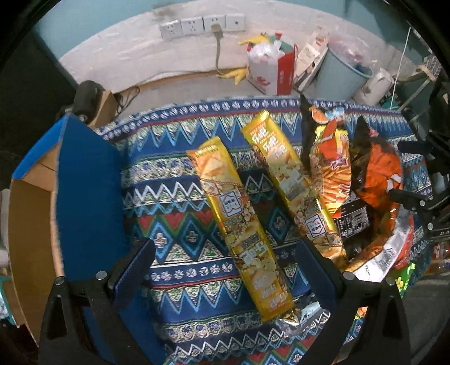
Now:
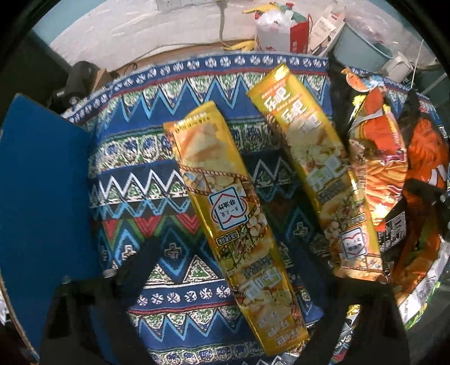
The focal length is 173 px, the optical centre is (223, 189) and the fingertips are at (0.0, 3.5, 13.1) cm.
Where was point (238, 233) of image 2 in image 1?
[237, 218]
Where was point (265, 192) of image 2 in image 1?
[253, 196]
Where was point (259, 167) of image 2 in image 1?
[249, 180]
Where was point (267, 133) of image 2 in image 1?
[254, 158]
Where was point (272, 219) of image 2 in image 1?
[259, 214]
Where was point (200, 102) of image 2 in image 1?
[209, 136]
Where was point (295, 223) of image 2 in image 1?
[275, 217]
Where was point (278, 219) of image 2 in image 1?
[263, 214]
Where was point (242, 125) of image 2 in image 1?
[237, 153]
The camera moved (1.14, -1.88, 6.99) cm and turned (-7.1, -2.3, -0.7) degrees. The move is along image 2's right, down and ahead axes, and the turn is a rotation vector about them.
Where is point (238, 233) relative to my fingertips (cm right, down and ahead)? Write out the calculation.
Same point in image 1: (237, 218)
Lens distortion: small
Without the rotation = (237, 218) rotated by (7.1, 2.3, 0.7) degrees = (244, 197)
Parallax in y = 197 - 233 = -36 px
Pixels from centre = 197 - 189 = 8 px
Depth = (focal length * move down - pixels from centre * move ahead) / parallax = (173 * (-1.88) - 8 * 6.99) / (-36) = (-325.24 - 55.92) / (-36) = -381.16 / (-36) = 10.6 cm
Right of the camera = (x - centre x) * depth / focal length = (238 - 223) * 10.6 / 173 = 0.9 cm
Down from the camera = (y - centre y) * depth / focal length = (233 - 189) * 10.6 / 173 = 2.7 cm
Offset = (right, down, depth) - fingertips = (0.9, 2.7, 10.6) - (0.0, 3.5, 13.1) = (0.9, -0.8, -2.5) cm
Is that point where the fingertips would close? maybe
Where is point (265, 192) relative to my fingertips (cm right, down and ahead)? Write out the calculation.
Same point in image 1: (253, 196)
Lens distortion: small
Without the rotation = (253, 196) rotated by (7.1, 2.3, 0.7) degrees = (260, 175)
Parallax in y = 175 - 192 = -17 px
Pixels from centre = 175 - 189 = -14 px
Depth = (focal length * move down - pixels from centre * move ahead) / parallax = (173 * (-1.88) - (-14) * 6.99) / (-17) = (-325.24 - (-97.86)) / (-17) = -227.38 / (-17) = 13.4 cm
Right of the camera = (x - centre x) * depth / focal length = (265 - 223) * 13.4 / 173 = 3.3 cm
Down from the camera = (y - centre y) * depth / focal length = (192 - 189) * 13.4 / 173 = 0.2 cm
Offset = (right, down, depth) - fingertips = (3.3, 0.2, 13.4) - (0.0, 3.5, 13.1) = (3.3, -3.3, 0.3) cm
Is that point where the fingertips would close? no
